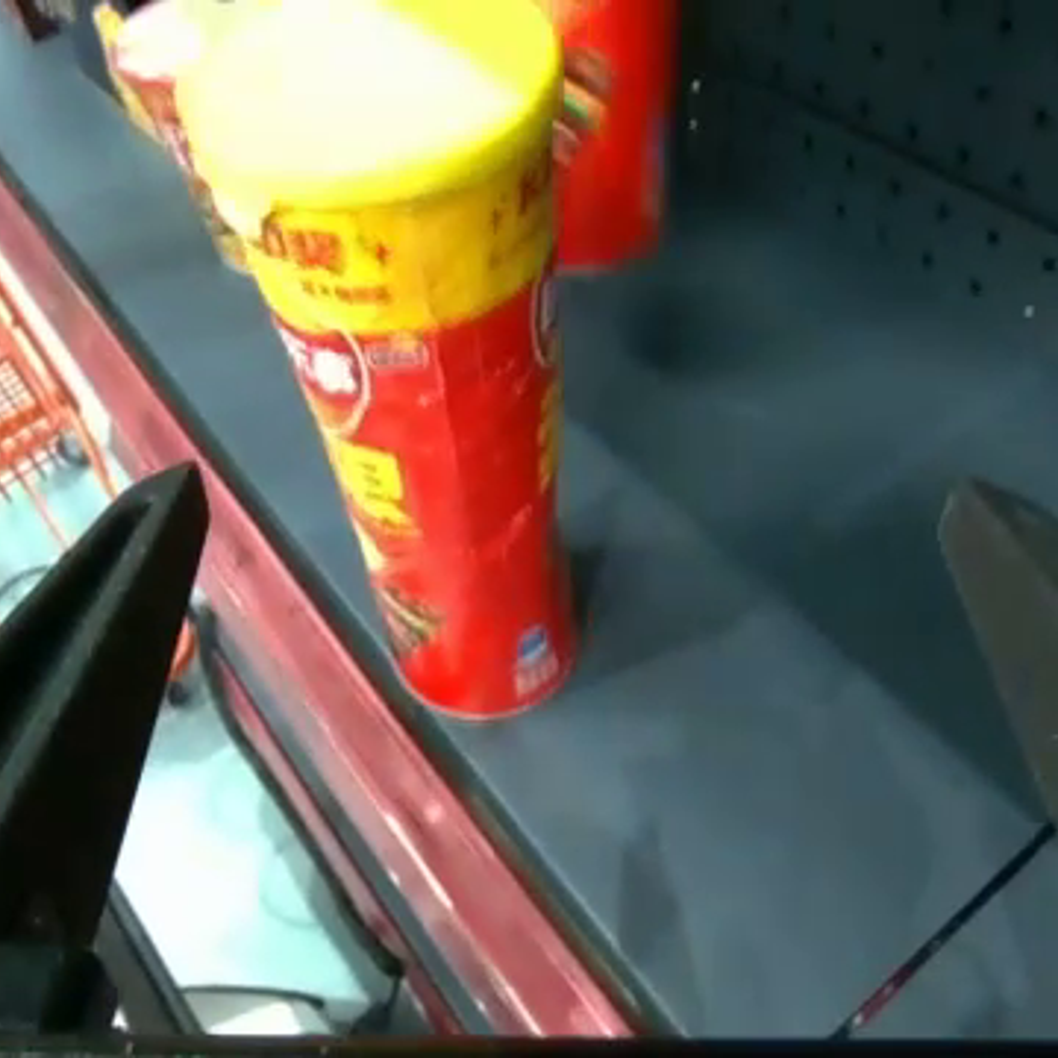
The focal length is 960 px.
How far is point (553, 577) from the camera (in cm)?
29.1
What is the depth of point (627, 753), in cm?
32.9
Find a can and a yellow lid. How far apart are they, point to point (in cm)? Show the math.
Can: pixel (377, 174), depth: about 16.1 cm
Yellow lid: pixel (362, 101), depth: about 16.9 cm
Gap across the image: about 1.7 cm
Depth gap = 16.9 - 16.1 = 0.8 cm
Straight-line distance = sqrt(gap across the image^2 + depth gap^2) = sqrt(1.7^2 + 0.8^2) = 1.9 cm
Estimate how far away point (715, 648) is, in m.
0.346
